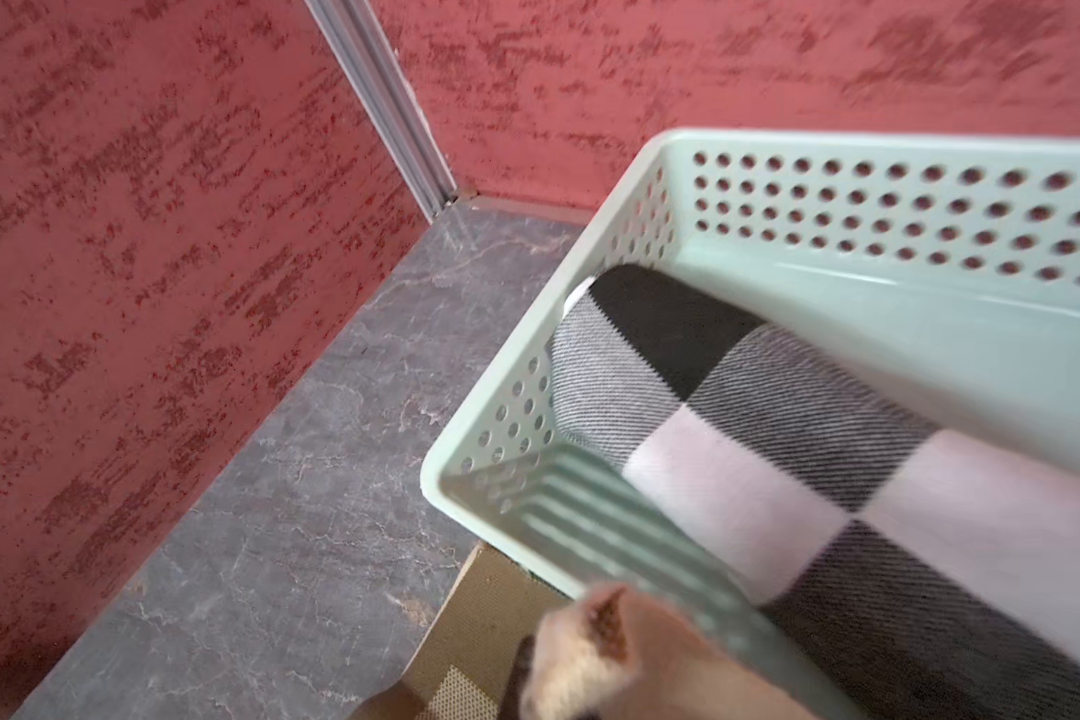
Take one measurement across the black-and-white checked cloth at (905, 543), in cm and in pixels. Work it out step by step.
Physical span ≈ 9.1 cm
Edge pixels: (837, 683), (960, 434)
Apparent span = √((960 - 837)² + (683 - 434)²) = 278 px
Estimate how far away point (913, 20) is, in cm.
22.1
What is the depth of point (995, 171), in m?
0.215
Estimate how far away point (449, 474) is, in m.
0.228
